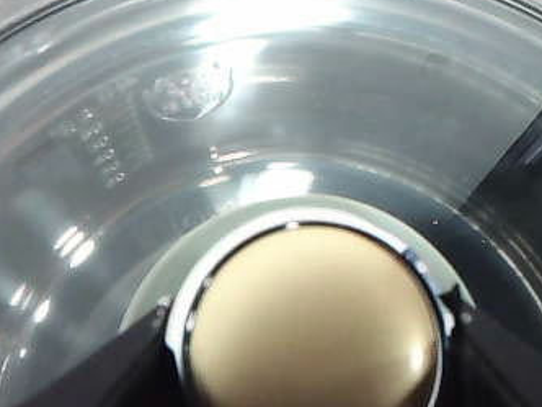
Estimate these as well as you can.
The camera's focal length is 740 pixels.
| deeper of the point at 262,5 and the point at 209,332 | The point at 262,5 |
| the point at 31,147 observed depth | 20.9 cm |
| the point at 116,355 depth value | 10.8 cm |
